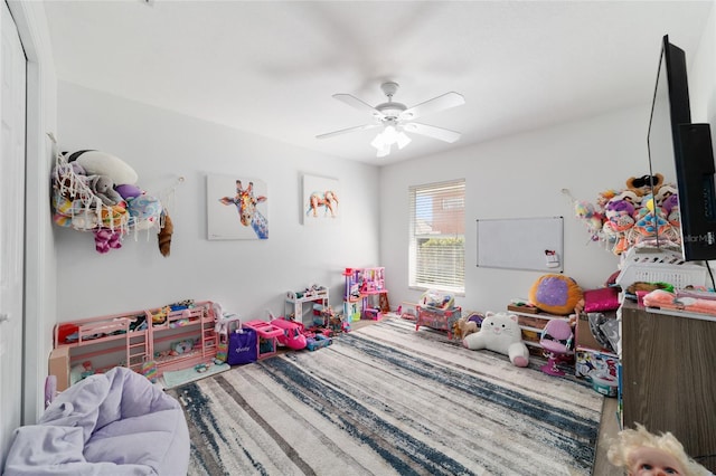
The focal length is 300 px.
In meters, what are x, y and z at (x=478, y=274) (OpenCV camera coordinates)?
(1.49, 0.45, 3.71)

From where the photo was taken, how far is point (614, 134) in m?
2.77

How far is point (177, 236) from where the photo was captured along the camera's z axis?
278 cm

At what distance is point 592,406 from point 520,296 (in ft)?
4.74

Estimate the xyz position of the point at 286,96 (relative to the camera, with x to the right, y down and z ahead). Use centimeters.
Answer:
(-58, -116, 245)

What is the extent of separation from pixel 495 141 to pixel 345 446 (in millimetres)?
3419

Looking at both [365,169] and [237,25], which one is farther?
[365,169]

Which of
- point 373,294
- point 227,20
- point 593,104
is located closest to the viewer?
point 227,20

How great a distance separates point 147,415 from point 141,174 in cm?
202

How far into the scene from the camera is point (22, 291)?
121cm

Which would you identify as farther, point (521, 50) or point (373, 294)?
point (373, 294)

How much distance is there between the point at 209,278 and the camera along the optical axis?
2975 mm

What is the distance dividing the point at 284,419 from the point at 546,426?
1625mm

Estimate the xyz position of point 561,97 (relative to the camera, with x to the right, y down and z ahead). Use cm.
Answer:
(169, -117, 249)

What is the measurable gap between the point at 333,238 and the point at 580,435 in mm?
3107

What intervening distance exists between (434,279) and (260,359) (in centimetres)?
254

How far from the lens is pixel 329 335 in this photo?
11.4 ft

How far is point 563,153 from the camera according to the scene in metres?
3.07

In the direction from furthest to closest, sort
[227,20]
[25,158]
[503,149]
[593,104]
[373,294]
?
[373,294]
[503,149]
[593,104]
[227,20]
[25,158]

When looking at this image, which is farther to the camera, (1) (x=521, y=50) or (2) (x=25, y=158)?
(1) (x=521, y=50)

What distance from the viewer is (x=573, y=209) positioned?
119 inches

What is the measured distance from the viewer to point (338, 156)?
4191mm

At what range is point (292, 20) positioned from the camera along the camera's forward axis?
1.61m
